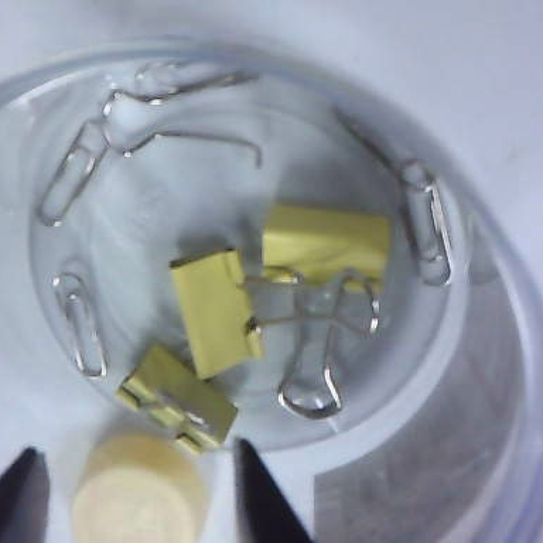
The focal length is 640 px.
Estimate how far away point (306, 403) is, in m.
0.15
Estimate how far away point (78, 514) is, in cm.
16.5
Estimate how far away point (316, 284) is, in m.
0.14
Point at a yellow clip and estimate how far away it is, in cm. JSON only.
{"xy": [160, 388], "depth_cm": 14.6}
